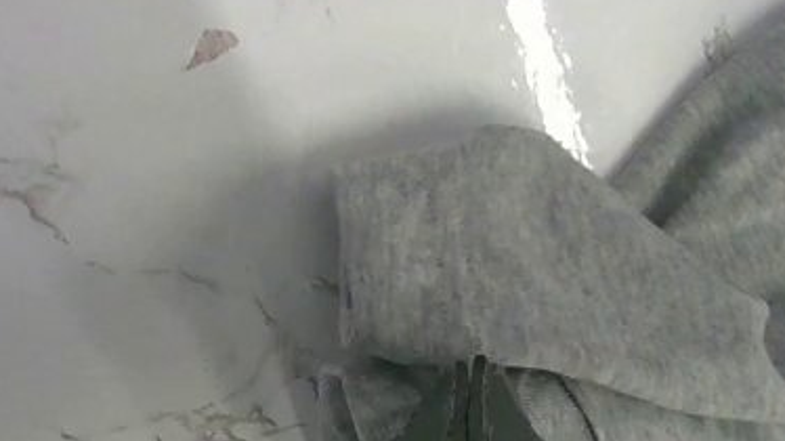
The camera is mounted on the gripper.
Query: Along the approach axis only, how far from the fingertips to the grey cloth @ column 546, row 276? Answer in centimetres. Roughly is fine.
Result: 4 cm
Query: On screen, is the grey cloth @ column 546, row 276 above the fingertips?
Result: yes
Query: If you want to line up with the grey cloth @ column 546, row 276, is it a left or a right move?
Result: right
